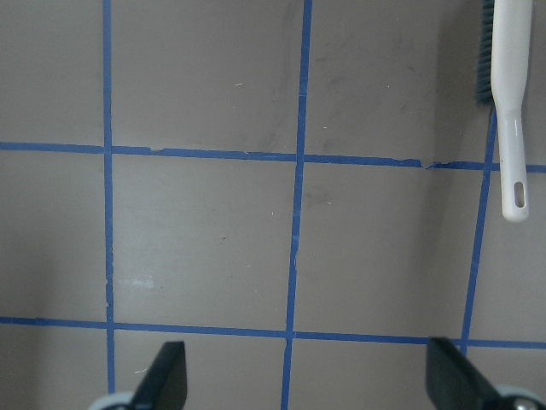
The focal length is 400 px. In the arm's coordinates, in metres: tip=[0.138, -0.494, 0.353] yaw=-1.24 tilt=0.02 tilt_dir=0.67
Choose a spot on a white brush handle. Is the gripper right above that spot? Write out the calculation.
White brush handle: at (513, 13)
Where the gripper would land: (288, 226)
Offset right in the image ≈ 0.243 m
Offset up in the image ≈ 0.234 m
Image right, in the arm's axes = (cos(yaw), sin(yaw)) = (cos(-1.24), sin(-1.24)) = (0.325, -0.946)
Image up, in the arm's axes = (-sin(yaw), cos(yaw)) = (0.946, 0.325)
Move = offset right × image right + offset up × image up = 0.243 × (0.325, -0.946) + 0.234 × (0.946, 0.325) = (0.300, -0.154) m
New position = tip + move = (0.138, -0.494) + (0.300, -0.154) = (0.438, -0.648) m
Distance to move = √(0.300² + (-0.154)²) = 0.337 m
Lined up (within 0.02 m)? 0.337 ≥ 0.02, so no
